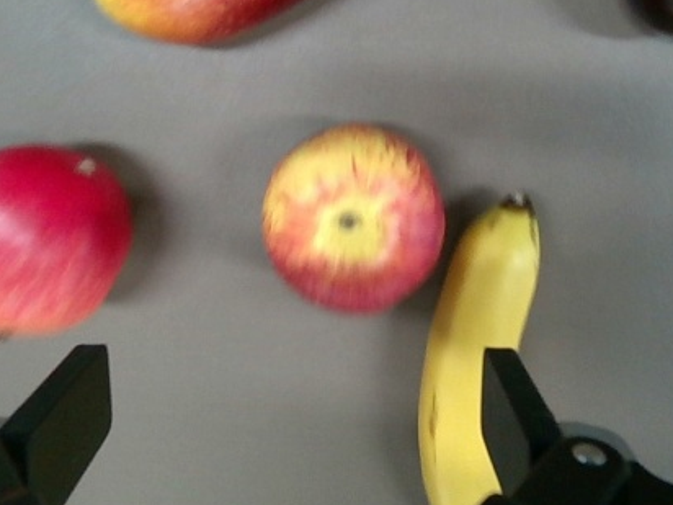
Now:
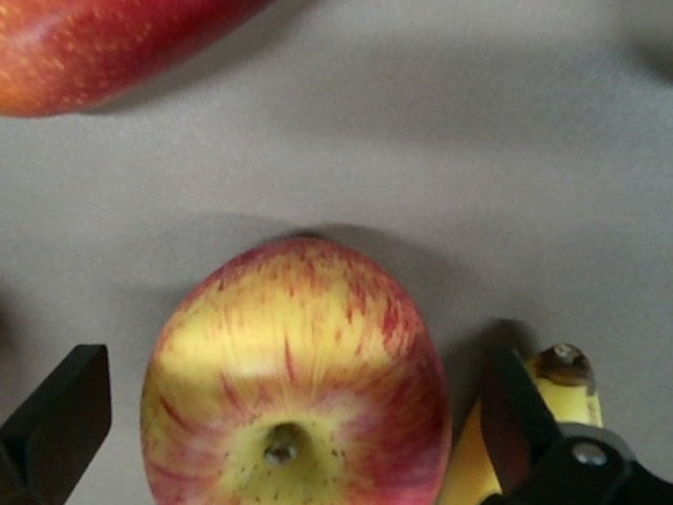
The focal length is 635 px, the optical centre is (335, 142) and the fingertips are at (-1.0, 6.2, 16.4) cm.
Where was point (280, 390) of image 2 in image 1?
[349, 184]
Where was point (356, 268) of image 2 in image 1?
[391, 133]
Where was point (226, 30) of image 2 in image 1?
out of view
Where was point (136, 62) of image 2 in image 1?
[263, 8]
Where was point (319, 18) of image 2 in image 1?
out of view
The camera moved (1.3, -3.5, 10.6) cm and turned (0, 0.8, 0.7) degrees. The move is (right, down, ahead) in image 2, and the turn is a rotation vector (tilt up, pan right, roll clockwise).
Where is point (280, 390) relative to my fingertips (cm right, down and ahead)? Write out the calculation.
In image 1: (349, 184)
Lens distortion: small
Corrected for the turn = (349, 184) rotated by (0, -0.8, -0.7) degrees = (341, 184)
Disparity in y = 184 − 390 = -206 px
Pixels from centre = 184 − 142 = 42 px
Depth = (focal length × move down − pixels from centre × move ahead) ÷ disparity = (635 × (-3.5) − 42 × 10.6) ÷ (-206) = (-2222.5 − 445.2) ÷ (-206) = -2667.7 ÷ (-206) = 12.9 cm
Right of the camera = (x − centre x) × depth ÷ focal length = (280 − 335) × 12.9 ÷ 635 = -1.1 cm
Down from the camera = (y − centre y) × depth ÷ focal length = (390 − 142) × 12.9 ÷ 635 = 5.0 cm
Offset = (right, down, depth) − fingertips = (-1.1, 5.0, 12.9) − (-1.0, 6.2, 16.4) = (-0.1, -1.2, -3.5) cm
Is that point where the fingertips would close? maybe
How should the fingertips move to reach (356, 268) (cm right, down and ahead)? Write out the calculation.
In image 1: (391, 133)
Lens distortion: small
Corrected for the turn = (391, 133) rotated by (0, -0.8, -0.7) degrees = (382, 132)
Disparity in y = 132 − 268 = -136 px
Pixels from centre = 132 − 142 = -10 px
Depth = (focal length × move down − pixels from centre × move ahead) ÷ disparity = (635 × (-3.5) − (-10) × 10.6) ÷ (-136) = (-2222.5 − (-106)) ÷ (-136) = -2116.5 ÷ (-136) = 15.6 cm
Right of the camera = (x − centre x) × depth ÷ focal length = (356 − 335) × 15.6 ÷ 635 = 0.5 cm
Down from the camera = (y − centre y) × depth ÷ focal length = (268 − 142) × 15.6 ÷ 635 = 3.1 cm
Offset = (right, down, depth) − fingertips = (0.5, 3.1, 15.6) − (-1.0, 6.2, 16.4) = (1.5, -3.1, -0.8) cm
Is that point where the fingertips would close? no
